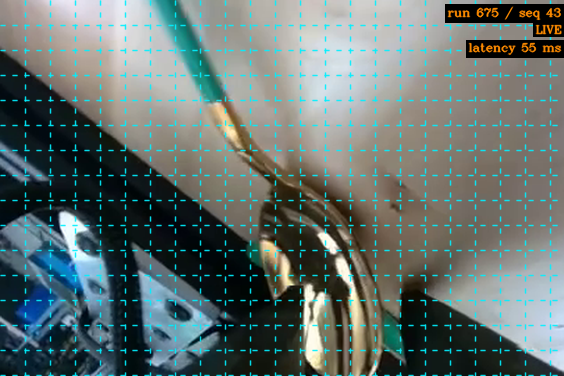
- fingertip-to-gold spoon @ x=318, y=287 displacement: 1 cm to the left, 1 cm up, 1 cm back
